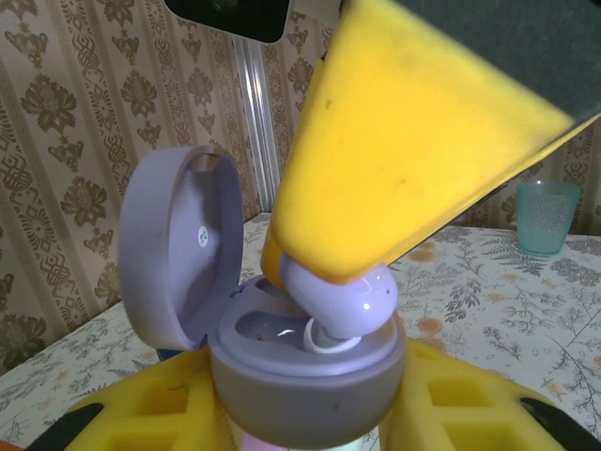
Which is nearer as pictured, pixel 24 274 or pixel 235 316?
pixel 235 316

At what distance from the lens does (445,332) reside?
0.41 m

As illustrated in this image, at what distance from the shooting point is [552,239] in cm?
52.4

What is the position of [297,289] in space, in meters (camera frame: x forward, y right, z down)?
(0.058, -0.001, 0.010)

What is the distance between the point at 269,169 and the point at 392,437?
0.83 m

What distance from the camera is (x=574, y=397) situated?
31.3cm

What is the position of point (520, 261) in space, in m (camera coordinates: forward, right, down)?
(0.531, 0.317, 0.052)

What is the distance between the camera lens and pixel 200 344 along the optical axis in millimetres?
68

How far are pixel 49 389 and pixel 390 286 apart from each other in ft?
1.58

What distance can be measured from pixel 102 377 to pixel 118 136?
1.145 feet

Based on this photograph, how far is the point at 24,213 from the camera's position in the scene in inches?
17.99

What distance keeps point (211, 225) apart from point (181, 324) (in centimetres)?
3.0

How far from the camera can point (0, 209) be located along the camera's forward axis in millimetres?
435

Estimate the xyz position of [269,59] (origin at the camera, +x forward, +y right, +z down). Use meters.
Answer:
(0.784, -0.073, -0.358)

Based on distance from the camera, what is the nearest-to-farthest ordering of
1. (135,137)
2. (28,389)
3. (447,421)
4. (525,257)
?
1. (447,421)
2. (28,389)
3. (525,257)
4. (135,137)

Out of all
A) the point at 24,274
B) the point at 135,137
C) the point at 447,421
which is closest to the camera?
the point at 447,421

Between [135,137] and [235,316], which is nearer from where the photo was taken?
[235,316]

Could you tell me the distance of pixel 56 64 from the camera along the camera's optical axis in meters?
0.48

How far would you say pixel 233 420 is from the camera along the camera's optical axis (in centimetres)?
6.4

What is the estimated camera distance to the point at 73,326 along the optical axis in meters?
0.52

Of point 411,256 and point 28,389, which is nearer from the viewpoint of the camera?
point 28,389

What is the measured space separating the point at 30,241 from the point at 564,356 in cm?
62.7

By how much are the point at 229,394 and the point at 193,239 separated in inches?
1.36
